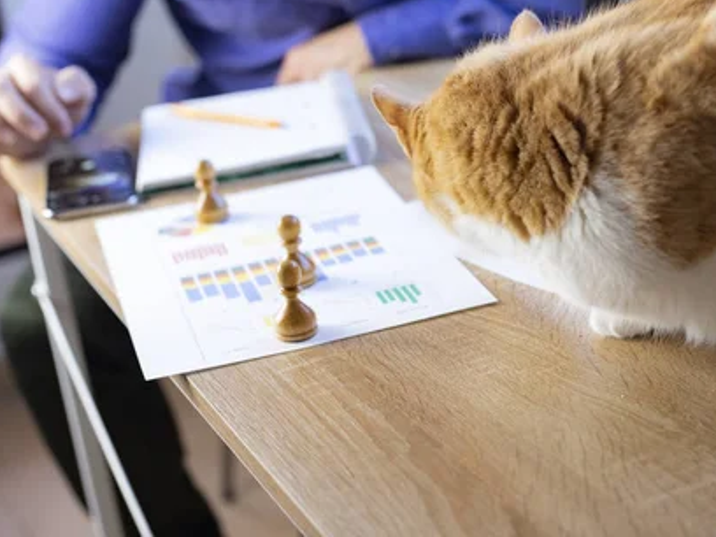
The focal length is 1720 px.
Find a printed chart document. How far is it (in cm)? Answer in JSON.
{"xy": [244, 255], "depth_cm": 113.3}
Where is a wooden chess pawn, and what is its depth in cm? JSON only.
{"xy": [293, 306], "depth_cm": 103.3}
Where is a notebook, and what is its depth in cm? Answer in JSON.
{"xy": [255, 148], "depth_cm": 127.1}
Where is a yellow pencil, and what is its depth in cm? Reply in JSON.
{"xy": [223, 118], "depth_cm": 132.9}
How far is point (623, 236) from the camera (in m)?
0.923
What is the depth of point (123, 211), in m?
1.216
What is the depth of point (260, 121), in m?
1.314
